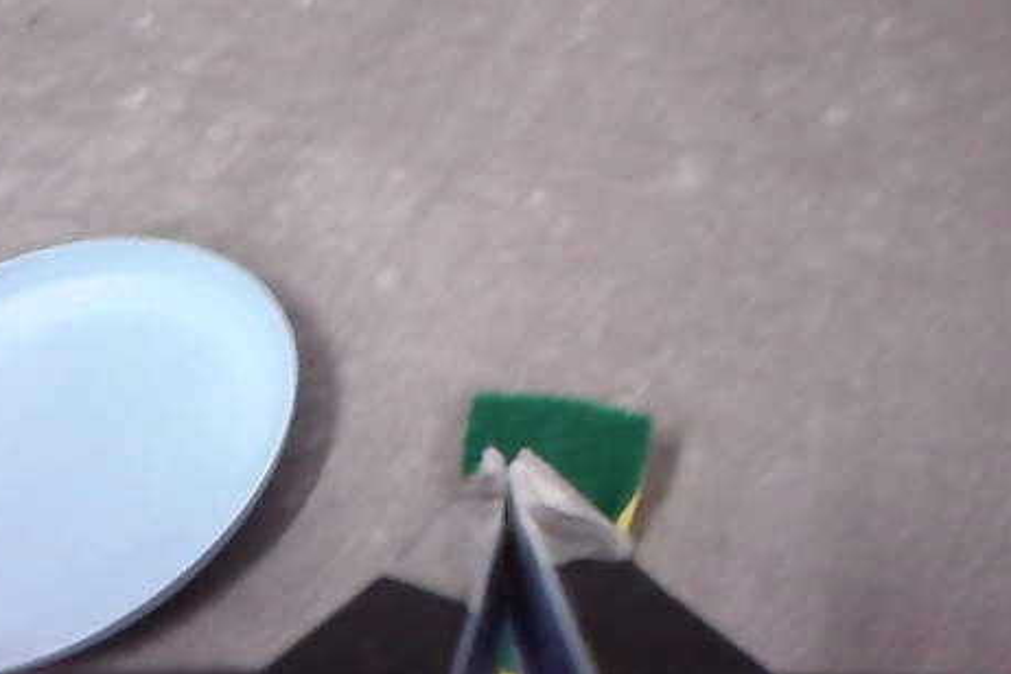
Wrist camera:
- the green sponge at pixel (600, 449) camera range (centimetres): 34.9
